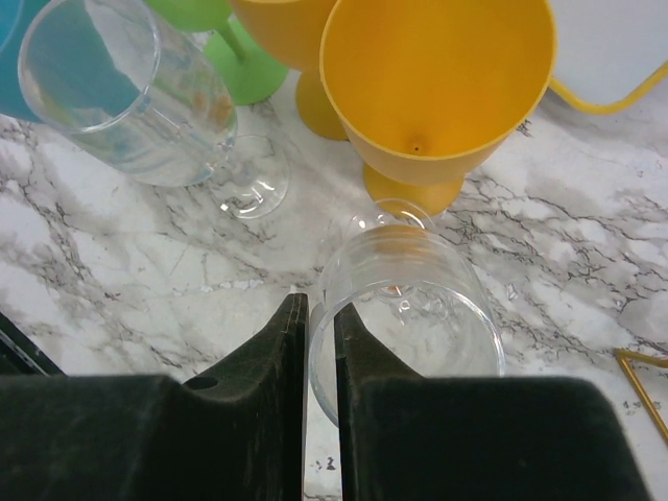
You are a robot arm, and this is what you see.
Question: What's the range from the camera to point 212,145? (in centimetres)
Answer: around 19.5 cm

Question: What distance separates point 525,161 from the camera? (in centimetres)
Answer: around 30.0 cm

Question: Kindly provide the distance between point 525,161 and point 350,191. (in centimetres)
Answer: around 13.1 cm

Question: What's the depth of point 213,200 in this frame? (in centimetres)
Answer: around 33.0 cm

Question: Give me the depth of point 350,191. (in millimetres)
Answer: around 315 mm

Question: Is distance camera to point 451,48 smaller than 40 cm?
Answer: yes

